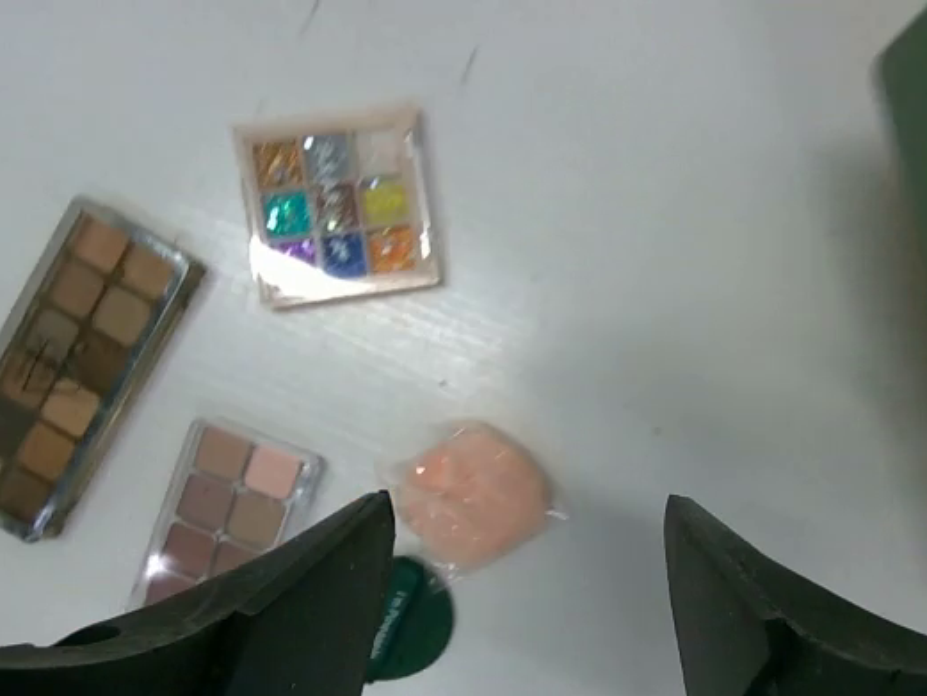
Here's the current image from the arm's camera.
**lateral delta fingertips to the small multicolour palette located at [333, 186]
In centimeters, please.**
I'd say 8.1 cm left.

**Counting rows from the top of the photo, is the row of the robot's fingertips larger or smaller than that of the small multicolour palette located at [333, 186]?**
The row number is larger for the robot's fingertips.

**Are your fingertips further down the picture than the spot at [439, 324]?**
Yes.

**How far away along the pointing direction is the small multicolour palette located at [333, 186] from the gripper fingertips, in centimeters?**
It's 16.4 cm.

